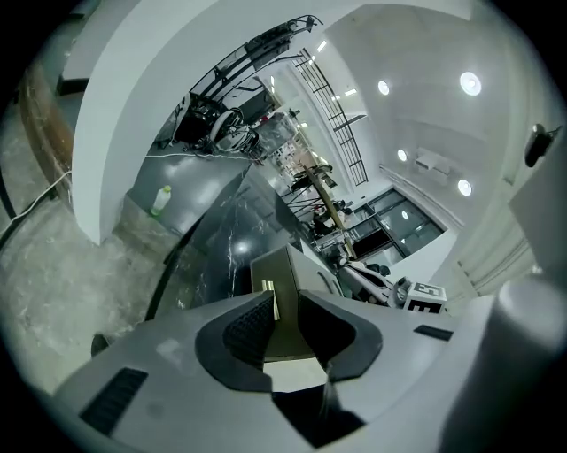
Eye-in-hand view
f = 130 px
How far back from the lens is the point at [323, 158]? 642 centimetres
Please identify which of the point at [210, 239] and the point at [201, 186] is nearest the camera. The point at [210, 239]
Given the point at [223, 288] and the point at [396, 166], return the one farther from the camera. The point at [396, 166]
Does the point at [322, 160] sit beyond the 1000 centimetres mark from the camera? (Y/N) N
